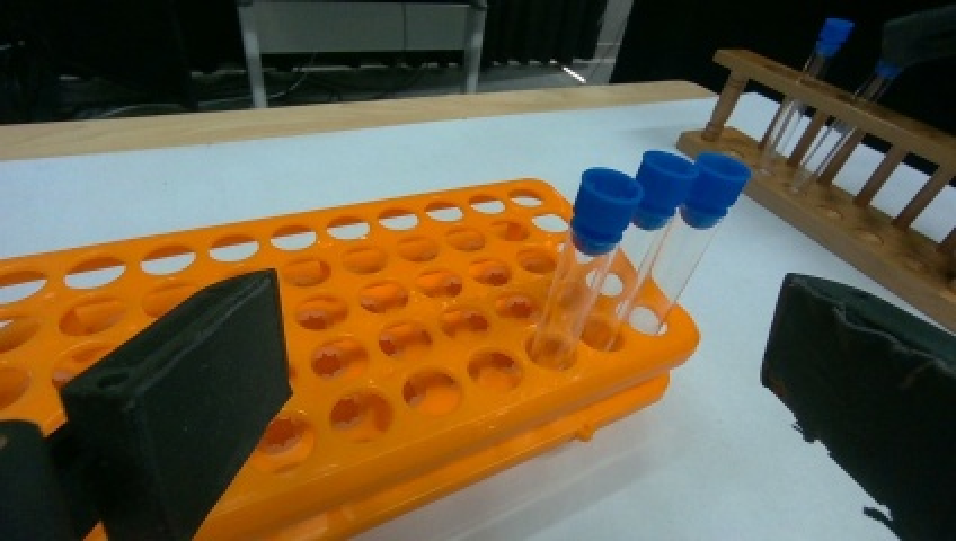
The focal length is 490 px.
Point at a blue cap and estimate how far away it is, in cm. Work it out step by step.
Location: (609, 190)
Edges: (580, 249), (619, 171)
Size in the image = sqrt((619 - 580)^2 + (249 - 171)^2) = 87 px
Actual size: about 2.3 cm
Depth = focal length * actual size / size in the image = 490 * 2.3 / 87 = 13.0 cm
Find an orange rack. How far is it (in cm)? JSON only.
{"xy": [422, 406], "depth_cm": 15.6}
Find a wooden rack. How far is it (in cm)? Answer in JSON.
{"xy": [873, 240], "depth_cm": 33.3}
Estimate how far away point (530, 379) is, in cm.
16.0
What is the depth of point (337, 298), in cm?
17.8
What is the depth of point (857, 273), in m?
0.323
